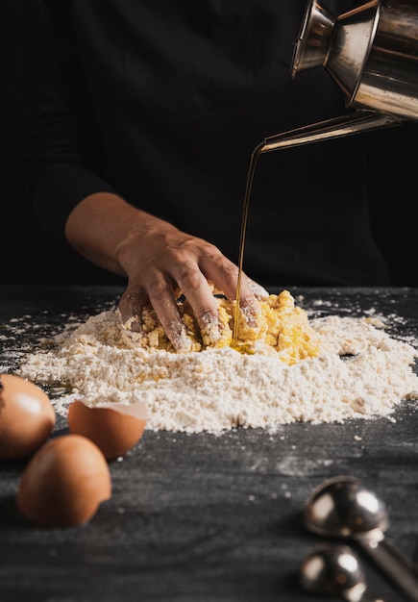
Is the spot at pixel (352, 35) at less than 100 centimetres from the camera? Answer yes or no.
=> Yes
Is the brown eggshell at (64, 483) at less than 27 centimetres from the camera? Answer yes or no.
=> No
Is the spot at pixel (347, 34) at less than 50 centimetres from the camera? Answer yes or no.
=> No
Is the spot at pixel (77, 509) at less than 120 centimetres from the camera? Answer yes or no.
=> Yes
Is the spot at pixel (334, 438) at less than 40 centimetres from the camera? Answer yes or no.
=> No
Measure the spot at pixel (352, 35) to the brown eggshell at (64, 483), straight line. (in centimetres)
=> 29 centimetres
